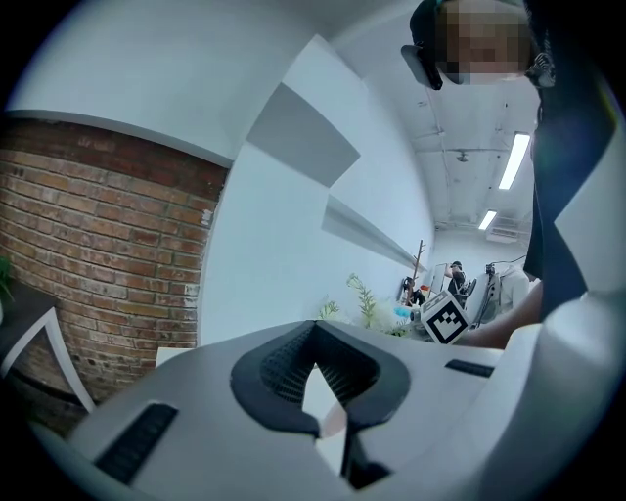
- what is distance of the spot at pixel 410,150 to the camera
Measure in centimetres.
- 161.0 cm
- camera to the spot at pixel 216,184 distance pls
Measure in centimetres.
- 50.9 cm
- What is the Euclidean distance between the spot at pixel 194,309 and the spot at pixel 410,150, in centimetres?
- 273.9 cm
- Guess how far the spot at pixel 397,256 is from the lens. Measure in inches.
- 79.5 in
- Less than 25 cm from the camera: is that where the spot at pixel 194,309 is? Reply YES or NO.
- NO
